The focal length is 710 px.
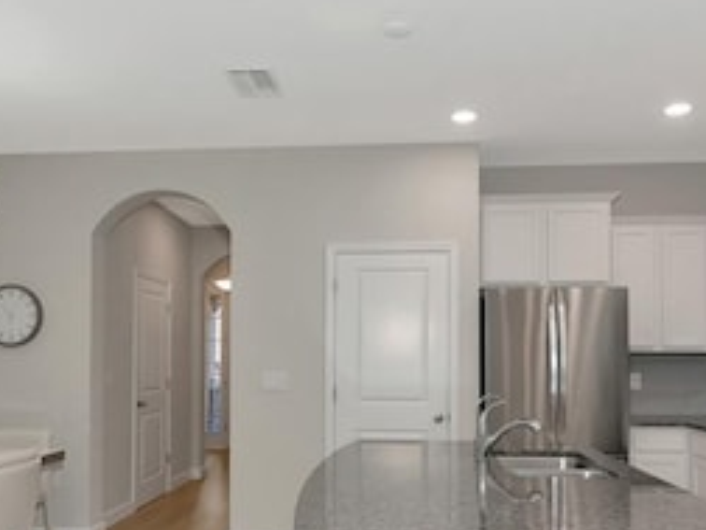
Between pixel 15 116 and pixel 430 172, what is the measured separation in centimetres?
263

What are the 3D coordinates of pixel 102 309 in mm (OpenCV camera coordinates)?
(-1868, 362, 5220)

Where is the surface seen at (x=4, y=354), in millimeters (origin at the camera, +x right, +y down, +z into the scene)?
(-2510, 668, 4990)

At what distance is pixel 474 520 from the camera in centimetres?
172

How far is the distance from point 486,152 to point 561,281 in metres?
1.05

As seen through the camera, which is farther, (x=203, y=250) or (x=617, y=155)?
(x=203, y=250)

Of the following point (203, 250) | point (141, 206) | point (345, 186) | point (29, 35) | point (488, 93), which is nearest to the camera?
point (29, 35)

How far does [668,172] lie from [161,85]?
12.1 feet

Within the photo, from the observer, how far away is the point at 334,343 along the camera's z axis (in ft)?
15.8

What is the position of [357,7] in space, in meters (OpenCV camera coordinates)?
(0.01, -1.03, 3.10)

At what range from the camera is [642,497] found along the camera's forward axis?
2003 millimetres

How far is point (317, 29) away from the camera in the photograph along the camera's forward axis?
130 inches

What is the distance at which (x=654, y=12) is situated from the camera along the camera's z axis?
319 centimetres

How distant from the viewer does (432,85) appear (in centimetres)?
393

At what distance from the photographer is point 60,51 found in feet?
11.5

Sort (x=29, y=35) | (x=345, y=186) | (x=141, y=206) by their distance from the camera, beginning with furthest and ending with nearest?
(x=141, y=206) > (x=345, y=186) > (x=29, y=35)

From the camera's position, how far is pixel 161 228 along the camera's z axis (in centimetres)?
686

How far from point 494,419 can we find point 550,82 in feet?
6.74

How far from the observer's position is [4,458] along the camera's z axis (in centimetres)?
321

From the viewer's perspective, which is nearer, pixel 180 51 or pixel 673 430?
pixel 180 51

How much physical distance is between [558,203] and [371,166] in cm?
130

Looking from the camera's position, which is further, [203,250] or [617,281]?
[203,250]

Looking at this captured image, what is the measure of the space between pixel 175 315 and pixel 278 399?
108 inches
